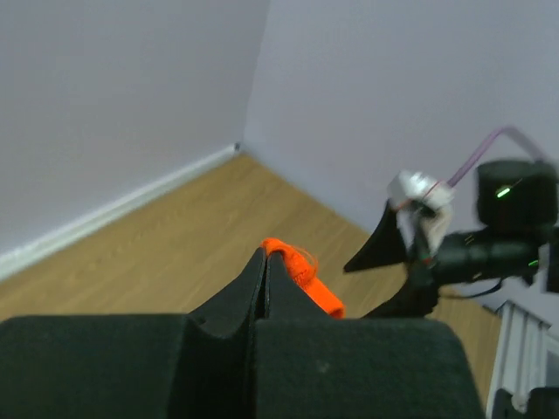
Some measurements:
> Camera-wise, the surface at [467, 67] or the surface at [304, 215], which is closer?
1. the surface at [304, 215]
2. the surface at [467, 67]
2
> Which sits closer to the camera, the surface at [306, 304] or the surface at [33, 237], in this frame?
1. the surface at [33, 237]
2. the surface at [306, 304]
2
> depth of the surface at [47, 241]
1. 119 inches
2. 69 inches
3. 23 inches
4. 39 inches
3
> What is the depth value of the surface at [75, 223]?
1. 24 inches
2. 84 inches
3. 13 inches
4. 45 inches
1
